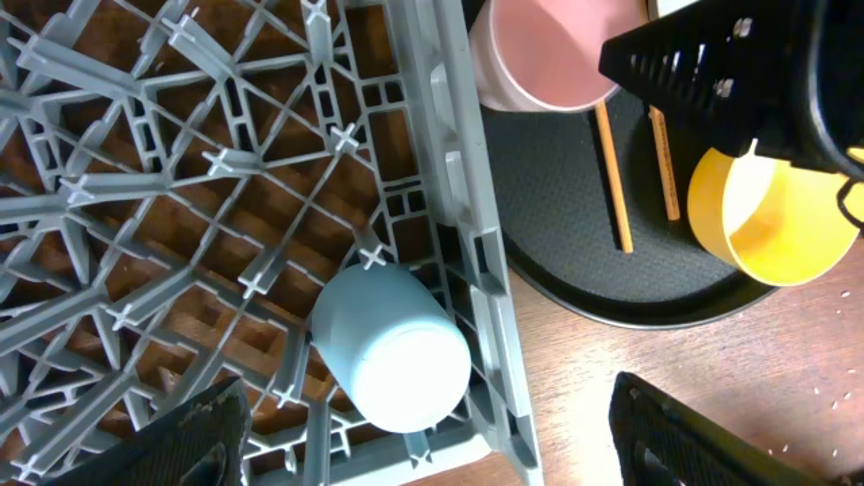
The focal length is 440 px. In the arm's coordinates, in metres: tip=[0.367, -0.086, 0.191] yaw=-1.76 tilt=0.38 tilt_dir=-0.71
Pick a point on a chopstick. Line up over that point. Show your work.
Chopstick: pixel (625, 228)
Where the gripper would land: (377, 269)
Offset right in the image ≈ 0.182 m
Offset up in the image ≈ 0.017 m
Image right, in the arm's axes = (cos(yaw), sin(yaw)) = (cos(-1.76), sin(-1.76)) = (-0.188, -0.982)
Image up, in the arm's axes = (-sin(yaw), cos(yaw)) = (0.982, -0.188)
Move = offset right * image right + offset up * image up = 0.182 * (-0.188, -0.982) + 0.017 * (0.982, -0.188) = (-0.018, -0.182) m
Goal = tip + move = (0.367, -0.086) + (-0.018, -0.182) = (0.349, -0.268) m
Length of the move = sqrt((-0.018)^2 + (-0.182)^2) = 0.183 m
Lined up to begin with (within 0.02 m)? 0.183 >= 0.02, so no
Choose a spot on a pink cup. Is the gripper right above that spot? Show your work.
Pink cup: pixel (537, 38)
Where the gripper would land: (377, 269)
Offset right in the image ≈ 0.074 m
Offset up in the image ≈ 0.117 m
Image right, in the arm's axes = (cos(yaw), sin(yaw)) = (cos(-1.76), sin(-1.76)) = (-0.188, -0.982)
Image up, in the arm's axes = (-sin(yaw), cos(yaw)) = (0.982, -0.188)
Move = offset right * image right + offset up * image up = 0.074 * (-0.188, -0.982) + 0.117 * (0.982, -0.188) = (0.101, -0.095) m
Goal = tip + move = (0.367, -0.086) + (0.101, -0.095) = (0.468, -0.181) m
Length of the move = sqrt(0.101^2 + (-0.095)^2) = 0.139 m
Lined up (within 0.02 m)? 0.139 >= 0.02, so no
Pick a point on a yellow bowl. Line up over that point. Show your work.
Yellow bowl: pixel (770, 223)
Where the gripper would land: (377, 269)
Offset right in the image ≈ 0.309 m
Offset up in the image ≈ 0.020 m
Image right, in the arm's axes = (cos(yaw), sin(yaw)) = (cos(-1.76), sin(-1.76)) = (-0.188, -0.982)
Image up, in the arm's axes = (-sin(yaw), cos(yaw)) = (0.982, -0.188)
Move = offset right * image right + offset up * image up = 0.309 * (-0.188, -0.982) + 0.020 * (0.982, -0.188) = (-0.038, -0.307) m
Goal = tip + move = (0.367, -0.086) + (-0.038, -0.307) = (0.329, -0.393) m
Length of the move = sqrt((-0.038)^2 + (-0.307)^2) = 0.309 m
Lined up to begin with (within 0.02 m)? 0.309 >= 0.02, so no
